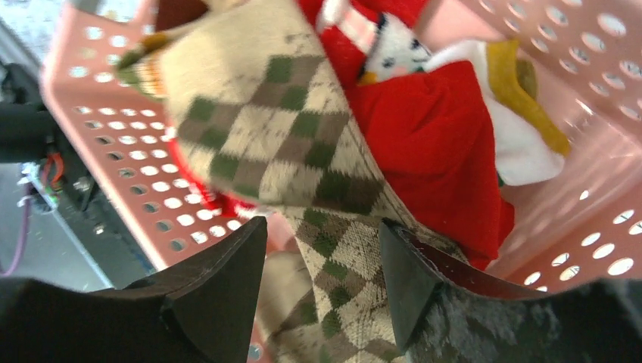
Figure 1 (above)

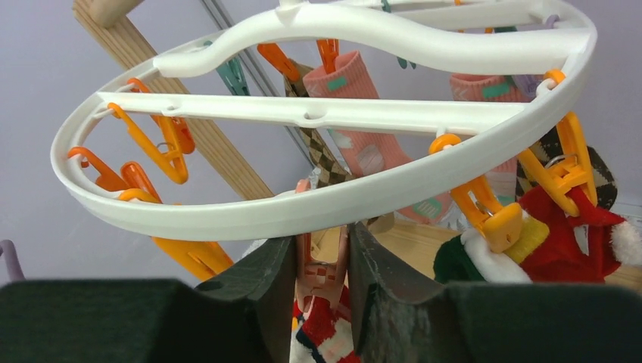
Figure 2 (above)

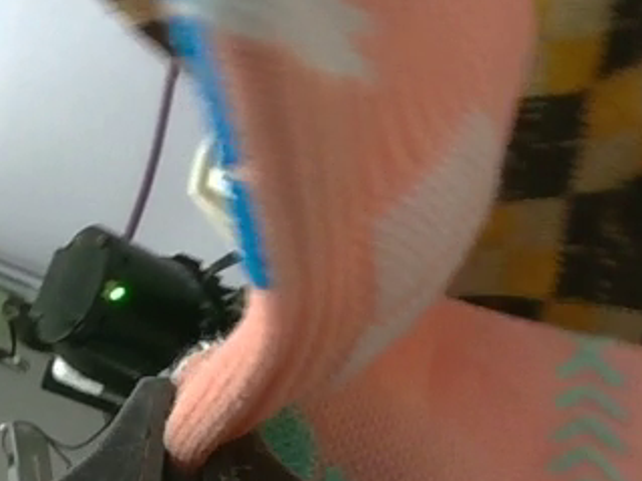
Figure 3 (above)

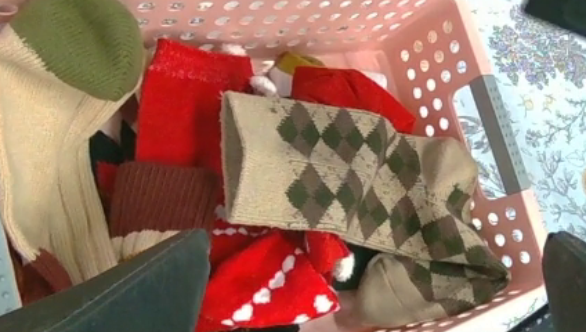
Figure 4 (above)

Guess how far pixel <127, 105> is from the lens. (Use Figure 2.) 8.6 inches
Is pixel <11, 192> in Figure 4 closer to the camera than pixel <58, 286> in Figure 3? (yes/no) Yes
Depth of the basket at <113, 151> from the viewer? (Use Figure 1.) 8.4 inches
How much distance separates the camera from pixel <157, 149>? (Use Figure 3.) 32.4 inches
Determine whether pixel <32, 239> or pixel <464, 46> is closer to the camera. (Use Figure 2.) Pixel <464, 46>
